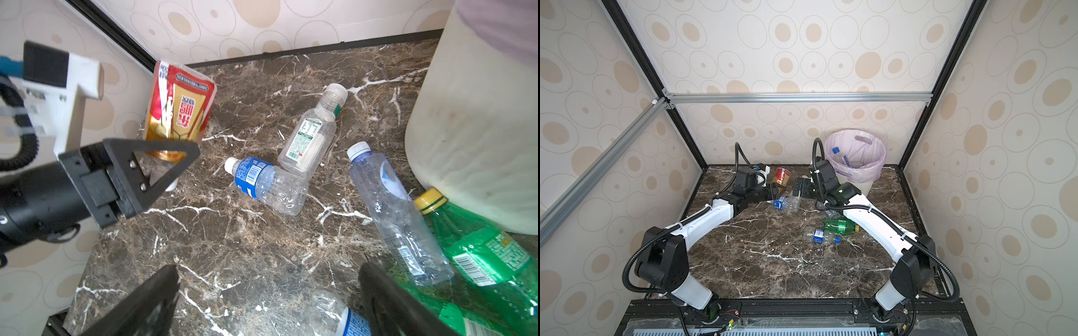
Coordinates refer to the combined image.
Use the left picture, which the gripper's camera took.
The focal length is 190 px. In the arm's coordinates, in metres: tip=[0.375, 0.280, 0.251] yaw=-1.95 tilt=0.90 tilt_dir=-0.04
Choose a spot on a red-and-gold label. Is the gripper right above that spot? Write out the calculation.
Red-and-gold label: at (179, 111)
Where the gripper would land: (324, 252)
Gap right in the picture ~ -0.102 m
Gap up in the picture ~ 0.132 m
Picture right, in the arm's axes = (cos(yaw), sin(yaw)) = (cos(-1.95), sin(-1.95)) = (-0.370, -0.929)
Picture up, in the arm's axes = (-sin(yaw), cos(yaw)) = (0.929, -0.370)
Move = gap right * picture right + gap up * picture up = -0.102 * (-0.370, -0.929) + 0.132 * (0.929, -0.370) = (0.160, 0.046) m
New position = tip + move = (0.375, 0.280) + (0.160, 0.046) = (0.535, 0.326) m
Length of the move = sqrt(0.160**2 + 0.046**2) = 0.166 m
Lined up (within 0.02 m)? 0.166 >= 0.02, so no
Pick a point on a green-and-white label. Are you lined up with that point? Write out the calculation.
Green-and-white label: at (310, 135)
Where the gripper would land: (324, 252)
Gap right in the picture ~ 0.005 m (as if seen from straight overhead; perspective puts the point's pixel left of the landing spot)
Gap up in the picture ~ 0.162 m
Picture right, in the arm's axes = (cos(yaw), sin(yaw)) = (cos(-1.95), sin(-1.95)) = (-0.370, -0.929)
Picture up, in the arm's axes = (-sin(yaw), cos(yaw)) = (0.929, -0.370)
Move = gap right * picture right + gap up * picture up = 0.005 * (-0.370, -0.929) + 0.162 * (0.929, -0.370) = (0.149, -0.065) m
New position = tip + move = (0.375, 0.280) + (0.149, -0.065) = (0.524, 0.215) m
Length of the move = sqrt(0.149**2 + (-0.065)**2) = 0.163 m
Lined up (within 0.02 m)? 0.163 >= 0.02, so no
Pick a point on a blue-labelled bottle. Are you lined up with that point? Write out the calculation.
Blue-labelled bottle: at (262, 181)
Where the gripper would land: (324, 252)
Gap right in the picture ~ -0.079 m
Gap up in the picture ~ 0.101 m
Picture right, in the arm's axes = (cos(yaw), sin(yaw)) = (cos(-1.95), sin(-1.95)) = (-0.370, -0.929)
Picture up, in the arm's axes = (-sin(yaw), cos(yaw)) = (0.929, -0.370)
Move = gap right * picture right + gap up * picture up = -0.079 * (-0.370, -0.929) + 0.101 * (0.929, -0.370) = (0.123, 0.036) m
New position = tip + move = (0.375, 0.280) + (0.123, 0.036) = (0.498, 0.316) m
Length of the move = sqrt(0.123**2 + 0.036**2) = 0.128 m
Lined up (within 0.02 m)? 0.128 >= 0.02, so no
